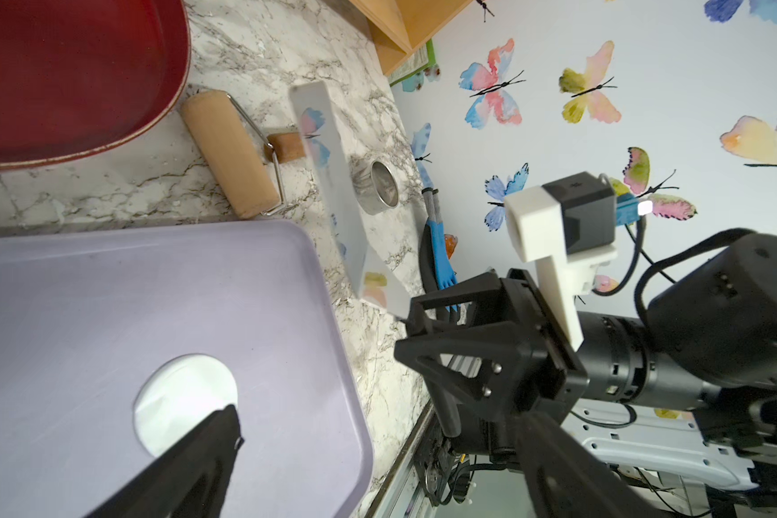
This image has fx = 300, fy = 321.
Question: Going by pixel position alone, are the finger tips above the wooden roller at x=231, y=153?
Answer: No.

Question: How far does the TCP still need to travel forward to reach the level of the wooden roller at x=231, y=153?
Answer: 19.7 cm.

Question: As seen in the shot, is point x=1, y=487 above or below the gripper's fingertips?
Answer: Below.

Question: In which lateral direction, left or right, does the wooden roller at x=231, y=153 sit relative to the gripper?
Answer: Left.

